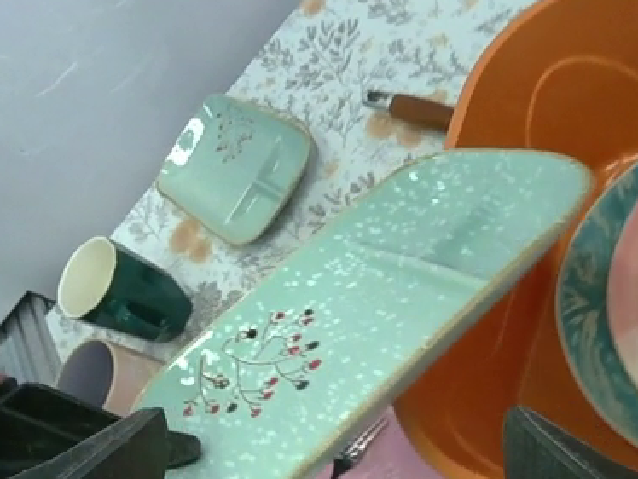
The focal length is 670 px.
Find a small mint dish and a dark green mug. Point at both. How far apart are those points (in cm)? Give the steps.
Small mint dish: at (234, 166), depth ≈ 72.0 cm
Dark green mug: at (113, 290), depth ≈ 61.0 cm
Gap in the image plane ≈ 16.9 cm
Depth gap = 72.0 - 61.0 = 11.0 cm
Straight-line distance = sqrt(gap in the image plane^2 + depth gap^2) = sqrt(16.9^2 + 11.0^2) = 20.2 cm
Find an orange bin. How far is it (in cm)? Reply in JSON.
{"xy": [630, 57], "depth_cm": 38.4}
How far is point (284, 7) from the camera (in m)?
0.81
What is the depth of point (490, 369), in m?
0.42
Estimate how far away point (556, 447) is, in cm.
11.4
